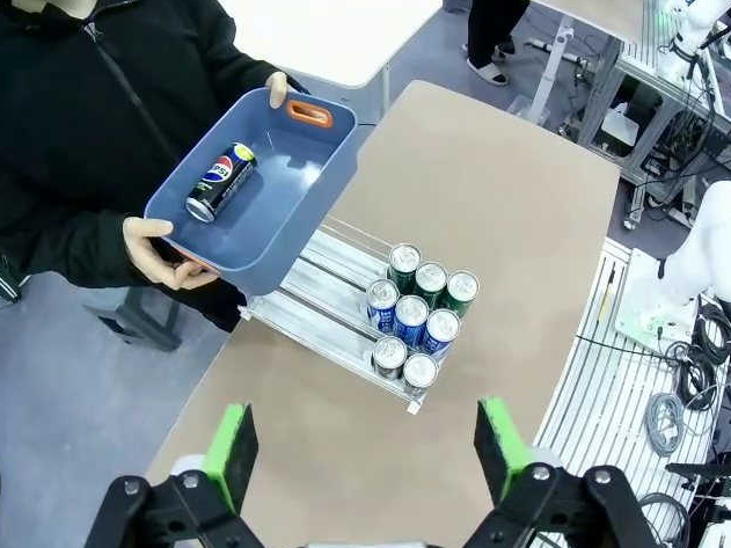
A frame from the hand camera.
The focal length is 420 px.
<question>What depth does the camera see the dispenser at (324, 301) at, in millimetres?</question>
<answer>786 millimetres</answer>
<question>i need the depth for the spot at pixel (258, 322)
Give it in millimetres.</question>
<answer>780 millimetres</answer>
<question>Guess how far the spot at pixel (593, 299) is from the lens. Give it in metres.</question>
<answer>0.915 metres</answer>
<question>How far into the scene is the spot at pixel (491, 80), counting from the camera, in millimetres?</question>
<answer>2235 millimetres</answer>
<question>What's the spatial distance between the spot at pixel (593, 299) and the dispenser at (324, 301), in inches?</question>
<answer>25.6 inches</answer>
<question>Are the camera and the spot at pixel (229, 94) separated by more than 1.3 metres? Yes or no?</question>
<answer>no</answer>
